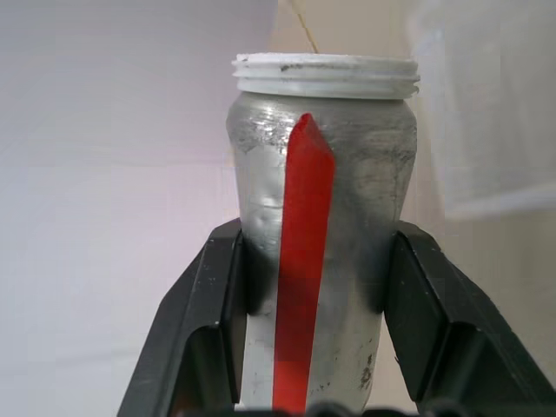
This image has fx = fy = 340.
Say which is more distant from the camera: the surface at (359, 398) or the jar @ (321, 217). the surface at (359, 398)
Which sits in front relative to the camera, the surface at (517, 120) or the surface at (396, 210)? the surface at (396, 210)
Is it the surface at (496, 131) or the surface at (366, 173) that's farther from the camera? the surface at (496, 131)
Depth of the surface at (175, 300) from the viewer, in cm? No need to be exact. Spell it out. seven centimetres
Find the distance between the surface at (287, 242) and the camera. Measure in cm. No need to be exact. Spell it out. seven centimetres
